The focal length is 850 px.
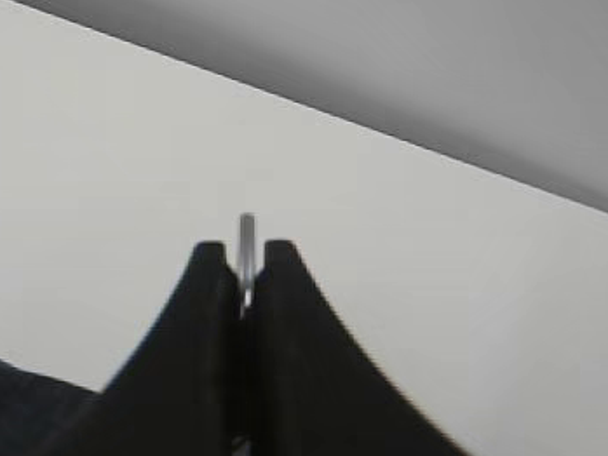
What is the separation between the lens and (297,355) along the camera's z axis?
0.299 feet

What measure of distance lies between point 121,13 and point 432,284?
257 mm

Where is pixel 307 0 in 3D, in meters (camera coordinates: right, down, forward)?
(0.002, -0.113, 0.418)

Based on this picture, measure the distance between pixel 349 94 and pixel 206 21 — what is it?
0.091 meters

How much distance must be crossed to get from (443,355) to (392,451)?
0.952ft

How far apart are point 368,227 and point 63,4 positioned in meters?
0.262

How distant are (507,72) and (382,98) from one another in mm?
77

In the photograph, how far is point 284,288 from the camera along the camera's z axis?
10.6cm

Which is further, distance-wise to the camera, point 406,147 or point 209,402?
point 406,147

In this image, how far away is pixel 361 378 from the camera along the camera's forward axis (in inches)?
3.43

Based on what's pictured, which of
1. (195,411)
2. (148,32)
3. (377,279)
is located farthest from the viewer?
(148,32)

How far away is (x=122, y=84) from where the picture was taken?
44.2cm

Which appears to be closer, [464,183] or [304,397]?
[304,397]

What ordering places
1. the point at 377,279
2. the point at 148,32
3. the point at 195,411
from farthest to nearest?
1. the point at 148,32
2. the point at 377,279
3. the point at 195,411

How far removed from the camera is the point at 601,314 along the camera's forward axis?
37.0 centimetres

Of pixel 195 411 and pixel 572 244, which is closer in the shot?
pixel 195 411

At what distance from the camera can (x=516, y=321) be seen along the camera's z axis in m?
0.368

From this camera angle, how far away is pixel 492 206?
1.314ft

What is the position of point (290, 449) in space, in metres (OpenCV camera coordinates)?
(-0.001, 0.018, 0.075)

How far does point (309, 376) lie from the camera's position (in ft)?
0.286

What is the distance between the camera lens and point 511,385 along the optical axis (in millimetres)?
352

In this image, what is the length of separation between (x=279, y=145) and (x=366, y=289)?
0.292 ft

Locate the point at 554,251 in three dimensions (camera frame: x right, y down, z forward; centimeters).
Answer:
(10.9, 0.9, 38.7)
